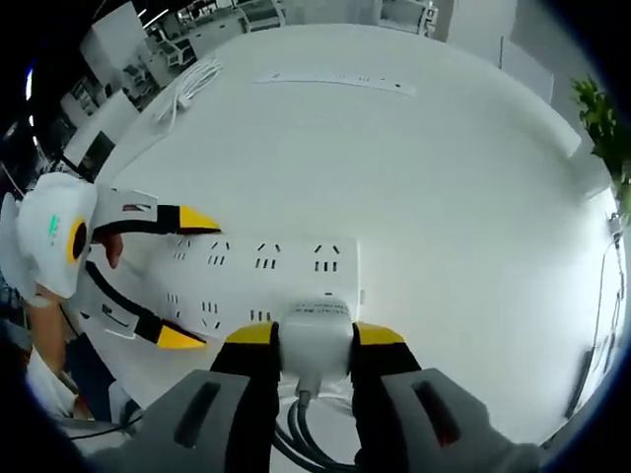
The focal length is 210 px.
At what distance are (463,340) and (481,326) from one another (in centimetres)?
2.5

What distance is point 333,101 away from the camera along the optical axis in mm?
260

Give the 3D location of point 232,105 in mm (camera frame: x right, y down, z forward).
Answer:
(-144, -222, 287)

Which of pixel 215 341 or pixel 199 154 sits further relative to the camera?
pixel 199 154

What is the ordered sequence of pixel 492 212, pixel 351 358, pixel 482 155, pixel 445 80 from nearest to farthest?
1. pixel 351 358
2. pixel 492 212
3. pixel 482 155
4. pixel 445 80

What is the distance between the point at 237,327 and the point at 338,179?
6.60 inches

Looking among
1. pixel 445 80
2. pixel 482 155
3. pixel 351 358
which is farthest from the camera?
pixel 445 80

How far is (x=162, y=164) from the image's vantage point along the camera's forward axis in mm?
259

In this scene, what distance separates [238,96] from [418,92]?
0.319 m

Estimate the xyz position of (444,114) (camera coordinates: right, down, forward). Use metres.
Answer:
(0.200, -0.188, 0.239)

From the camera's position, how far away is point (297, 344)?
89 mm

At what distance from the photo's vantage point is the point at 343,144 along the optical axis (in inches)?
8.92

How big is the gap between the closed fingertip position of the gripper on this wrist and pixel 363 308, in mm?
46

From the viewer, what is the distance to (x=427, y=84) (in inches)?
10.79

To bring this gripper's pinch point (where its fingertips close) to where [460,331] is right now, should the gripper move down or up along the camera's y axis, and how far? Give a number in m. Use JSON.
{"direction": "down", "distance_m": 0.034}

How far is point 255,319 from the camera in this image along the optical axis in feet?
0.461

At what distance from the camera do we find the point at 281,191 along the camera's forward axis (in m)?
0.211

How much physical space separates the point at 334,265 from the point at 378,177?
111 mm

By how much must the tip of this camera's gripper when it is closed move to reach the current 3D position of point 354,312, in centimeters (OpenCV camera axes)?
(1.5, -0.1, 0.8)

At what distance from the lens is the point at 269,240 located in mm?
164

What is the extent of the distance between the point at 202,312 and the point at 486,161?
0.378 m

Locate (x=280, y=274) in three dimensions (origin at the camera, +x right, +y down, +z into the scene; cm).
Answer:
(-2.6, 2.9, 15.0)

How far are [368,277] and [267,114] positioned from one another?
0.258m

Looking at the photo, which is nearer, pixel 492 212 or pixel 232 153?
pixel 492 212

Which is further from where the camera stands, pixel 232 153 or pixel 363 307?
pixel 232 153

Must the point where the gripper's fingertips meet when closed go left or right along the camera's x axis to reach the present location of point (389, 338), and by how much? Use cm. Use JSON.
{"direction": "right", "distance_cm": 2.3}

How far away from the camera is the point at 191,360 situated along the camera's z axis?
0.156 m
